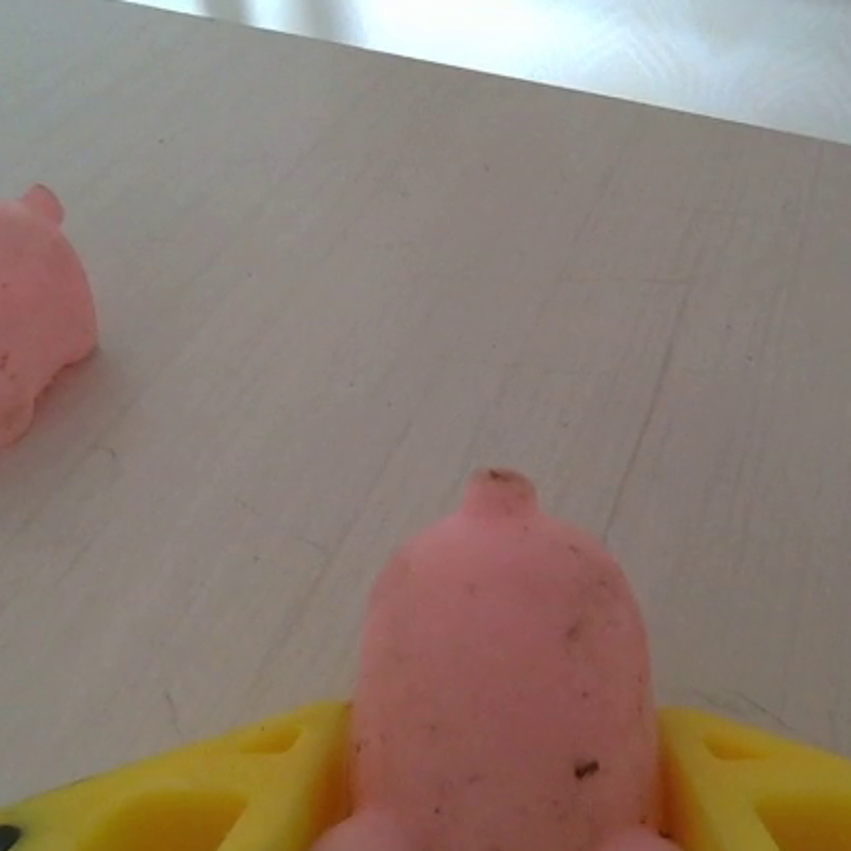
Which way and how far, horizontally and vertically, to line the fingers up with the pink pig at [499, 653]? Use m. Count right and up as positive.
(+0.000, +0.024)
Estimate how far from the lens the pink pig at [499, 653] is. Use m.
0.072
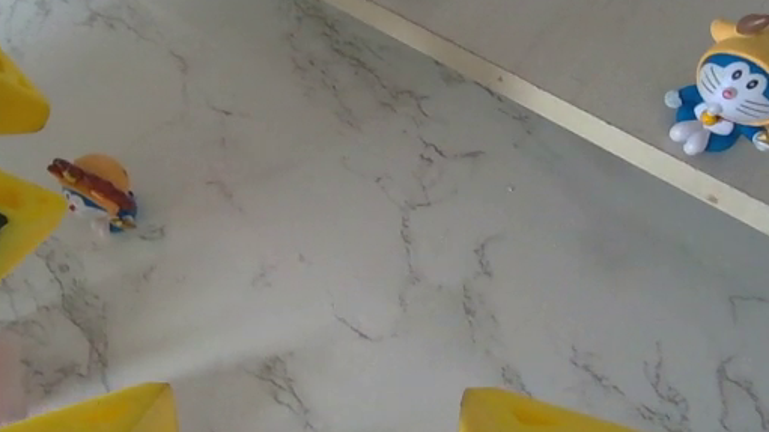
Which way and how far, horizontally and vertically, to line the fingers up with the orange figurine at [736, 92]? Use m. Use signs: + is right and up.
(+0.121, +0.026)
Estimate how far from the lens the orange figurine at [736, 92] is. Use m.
0.170
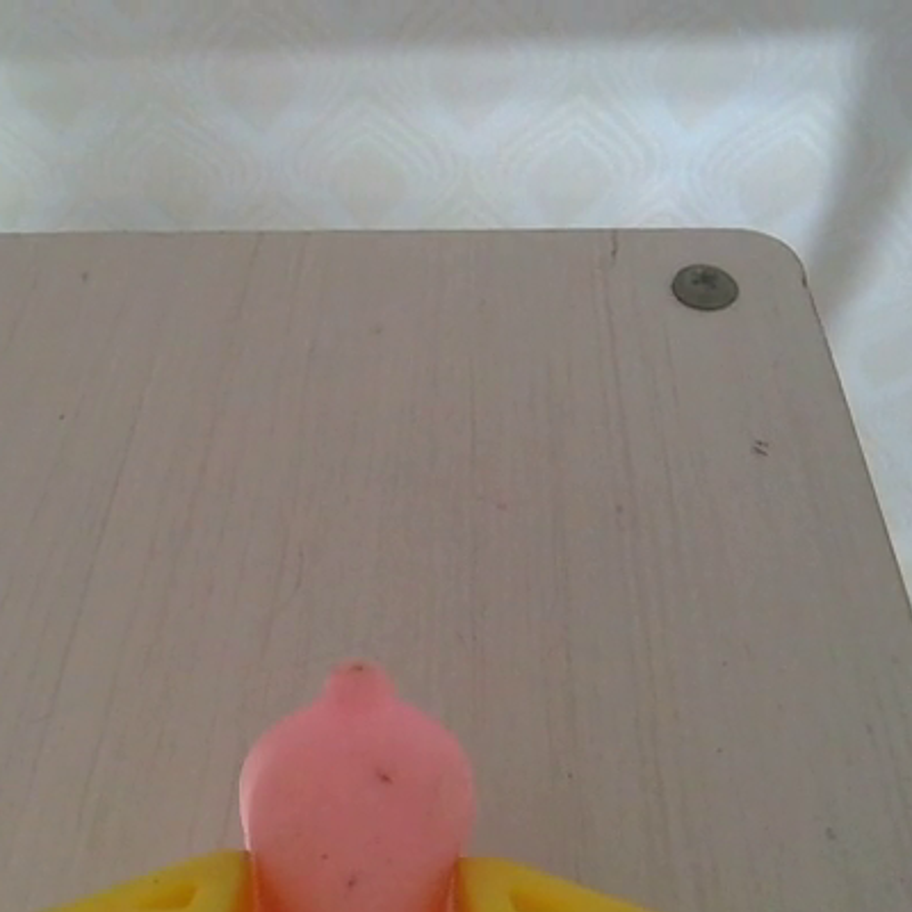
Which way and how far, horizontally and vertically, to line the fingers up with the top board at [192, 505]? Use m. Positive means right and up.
(-0.028, +0.016)
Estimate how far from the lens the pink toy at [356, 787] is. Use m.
0.090
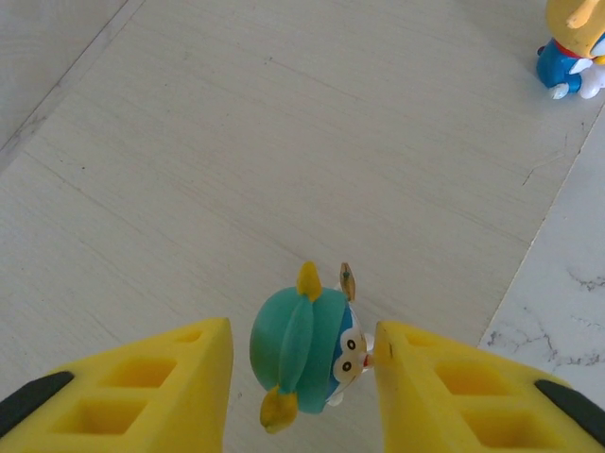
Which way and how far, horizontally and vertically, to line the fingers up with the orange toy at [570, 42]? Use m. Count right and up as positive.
(+0.076, +0.066)
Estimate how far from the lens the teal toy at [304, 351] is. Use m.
0.076
